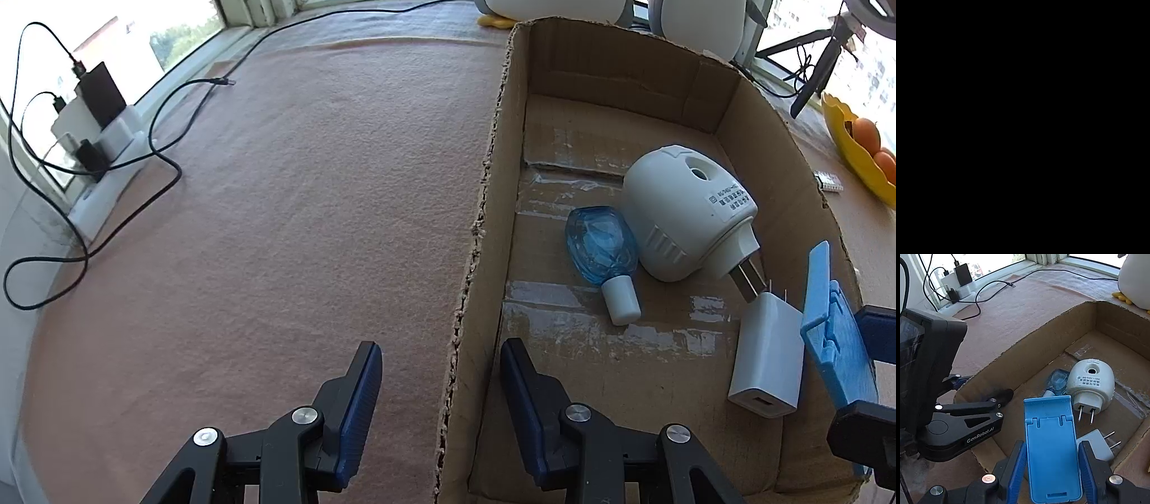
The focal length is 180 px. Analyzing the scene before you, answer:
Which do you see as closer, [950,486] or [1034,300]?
[950,486]

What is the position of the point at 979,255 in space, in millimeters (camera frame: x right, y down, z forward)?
(-168, -418, 482)

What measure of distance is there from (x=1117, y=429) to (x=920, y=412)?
0.197 metres

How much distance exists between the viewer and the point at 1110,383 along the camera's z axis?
0.554 ft

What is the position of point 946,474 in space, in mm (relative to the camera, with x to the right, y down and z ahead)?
(-110, 122, 198)

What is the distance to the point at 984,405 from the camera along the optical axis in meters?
0.176

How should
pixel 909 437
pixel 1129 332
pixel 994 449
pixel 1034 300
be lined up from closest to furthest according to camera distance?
1. pixel 909 437
2. pixel 994 449
3. pixel 1129 332
4. pixel 1034 300

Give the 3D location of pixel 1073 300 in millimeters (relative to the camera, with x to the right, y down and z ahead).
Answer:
(104, -181, 367)

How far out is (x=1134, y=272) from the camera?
276mm

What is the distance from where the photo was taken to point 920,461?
11.7cm

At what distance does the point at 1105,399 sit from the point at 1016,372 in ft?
0.393

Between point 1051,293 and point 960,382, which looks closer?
point 960,382

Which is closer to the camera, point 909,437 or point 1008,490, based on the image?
point 1008,490

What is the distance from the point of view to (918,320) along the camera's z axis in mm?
103

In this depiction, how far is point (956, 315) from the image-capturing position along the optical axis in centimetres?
45.4

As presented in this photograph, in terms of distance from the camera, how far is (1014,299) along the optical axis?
16.75 inches

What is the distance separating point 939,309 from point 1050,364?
40.5 cm

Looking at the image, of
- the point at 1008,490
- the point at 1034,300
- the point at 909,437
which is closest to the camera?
the point at 1008,490

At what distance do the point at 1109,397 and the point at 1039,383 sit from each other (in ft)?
0.336

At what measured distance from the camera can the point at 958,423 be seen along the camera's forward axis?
13.9cm

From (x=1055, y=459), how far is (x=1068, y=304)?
34.4cm

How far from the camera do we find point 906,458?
103 millimetres

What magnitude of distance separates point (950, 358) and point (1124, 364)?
226 mm
